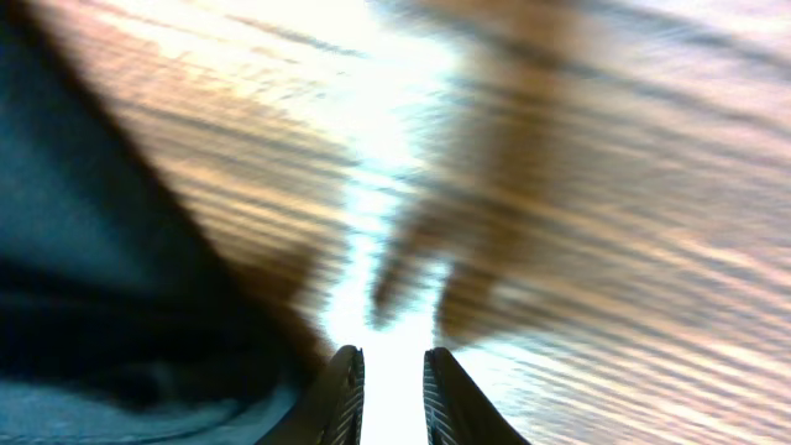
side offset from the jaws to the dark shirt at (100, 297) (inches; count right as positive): -3.1
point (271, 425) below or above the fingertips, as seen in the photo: below
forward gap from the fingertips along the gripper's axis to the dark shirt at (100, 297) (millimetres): 16
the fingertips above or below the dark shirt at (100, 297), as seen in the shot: below
